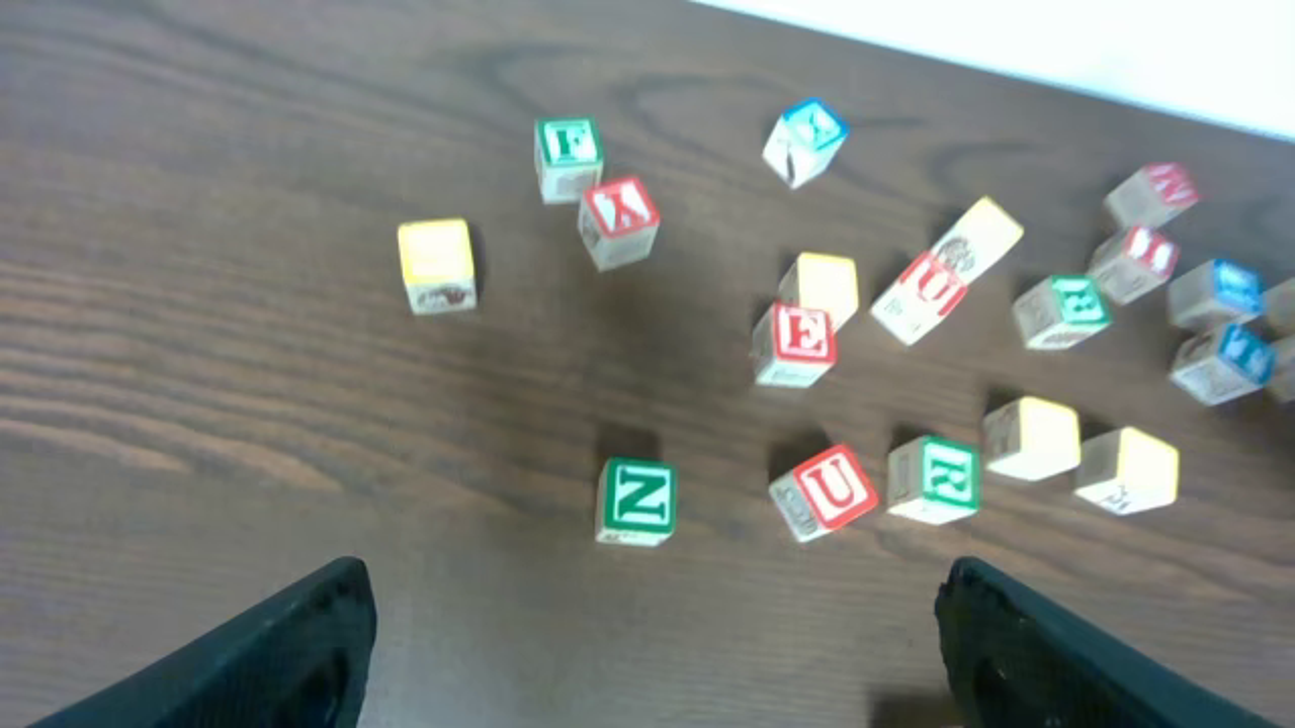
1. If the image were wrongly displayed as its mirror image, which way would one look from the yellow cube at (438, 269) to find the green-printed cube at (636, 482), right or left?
left
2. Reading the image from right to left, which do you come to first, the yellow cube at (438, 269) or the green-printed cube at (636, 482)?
the green-printed cube
